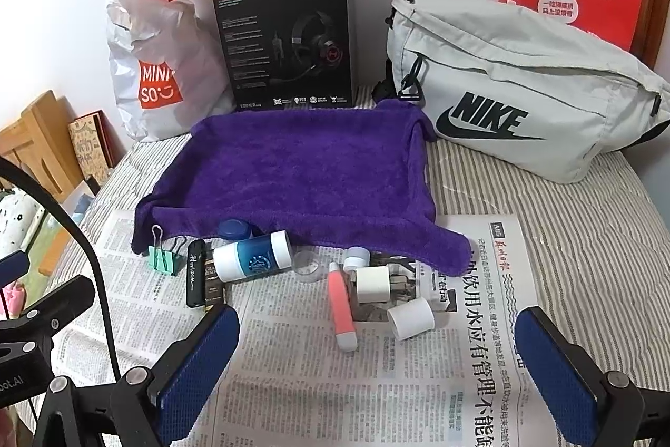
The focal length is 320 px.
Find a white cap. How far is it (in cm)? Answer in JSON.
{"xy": [413, 318], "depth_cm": 24.7}
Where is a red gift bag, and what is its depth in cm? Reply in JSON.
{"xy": [585, 1], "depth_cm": 33.9}
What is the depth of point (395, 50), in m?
0.40
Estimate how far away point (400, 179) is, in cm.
38.5
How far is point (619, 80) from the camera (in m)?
0.28
